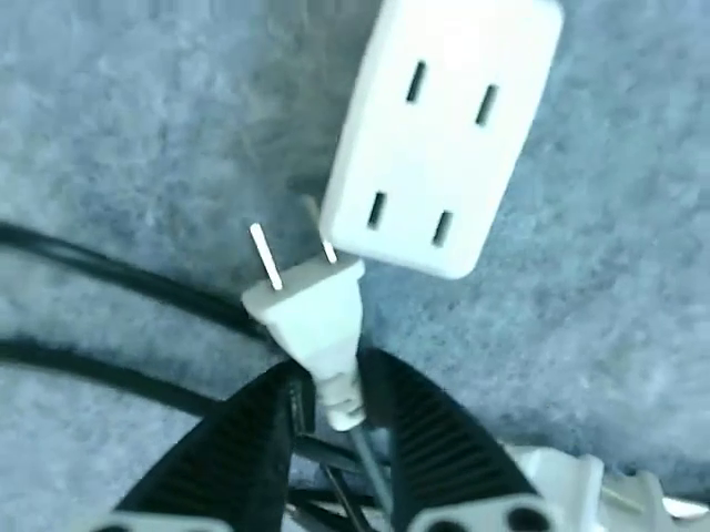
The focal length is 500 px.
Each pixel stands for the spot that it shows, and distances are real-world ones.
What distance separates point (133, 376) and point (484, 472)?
3.25 inches

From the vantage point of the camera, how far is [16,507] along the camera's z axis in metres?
0.131

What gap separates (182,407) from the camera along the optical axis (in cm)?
12.0

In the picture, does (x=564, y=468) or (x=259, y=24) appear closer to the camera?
(x=259, y=24)

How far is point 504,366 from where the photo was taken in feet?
0.408

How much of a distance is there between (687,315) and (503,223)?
0.171ft

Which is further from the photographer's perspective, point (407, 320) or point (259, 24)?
point (407, 320)

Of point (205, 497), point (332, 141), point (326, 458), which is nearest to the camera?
point (205, 497)

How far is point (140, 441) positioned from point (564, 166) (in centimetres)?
12.1

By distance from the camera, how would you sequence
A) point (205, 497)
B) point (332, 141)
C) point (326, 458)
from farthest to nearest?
point (326, 458), point (332, 141), point (205, 497)

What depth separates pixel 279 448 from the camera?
0.320 feet

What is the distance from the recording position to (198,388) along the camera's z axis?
12.2 centimetres

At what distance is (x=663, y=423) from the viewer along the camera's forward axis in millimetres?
134

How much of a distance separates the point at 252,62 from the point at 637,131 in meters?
0.079

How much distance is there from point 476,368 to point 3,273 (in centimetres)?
10.9

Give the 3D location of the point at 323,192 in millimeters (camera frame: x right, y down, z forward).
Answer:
(-10, -16, 106)

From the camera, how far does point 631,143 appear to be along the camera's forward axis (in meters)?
0.104

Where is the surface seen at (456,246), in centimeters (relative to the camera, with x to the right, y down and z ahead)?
(1.7, -0.4, 9.7)

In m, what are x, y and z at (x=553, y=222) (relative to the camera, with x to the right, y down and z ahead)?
(0.041, -0.010, 0.111)

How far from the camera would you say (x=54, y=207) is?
0.104 metres

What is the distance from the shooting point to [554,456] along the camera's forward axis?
0.441 ft

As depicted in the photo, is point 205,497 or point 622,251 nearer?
point 205,497
